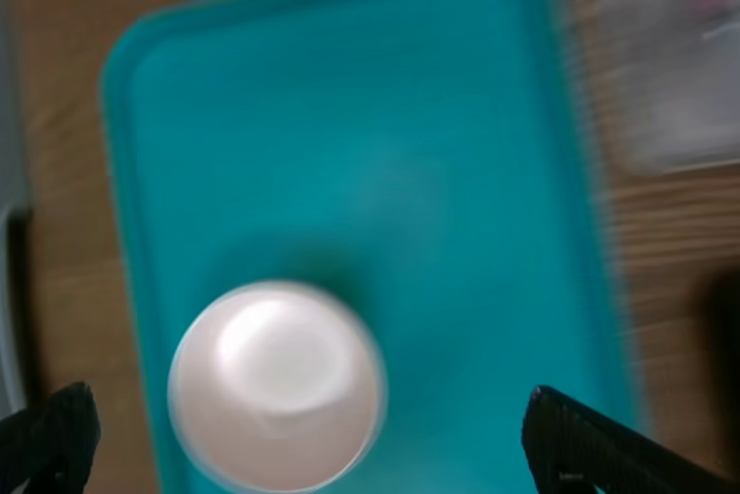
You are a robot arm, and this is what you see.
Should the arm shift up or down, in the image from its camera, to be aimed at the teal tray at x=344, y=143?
up
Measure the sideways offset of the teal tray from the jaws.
right by 2.2 cm
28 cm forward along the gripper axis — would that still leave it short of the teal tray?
nope
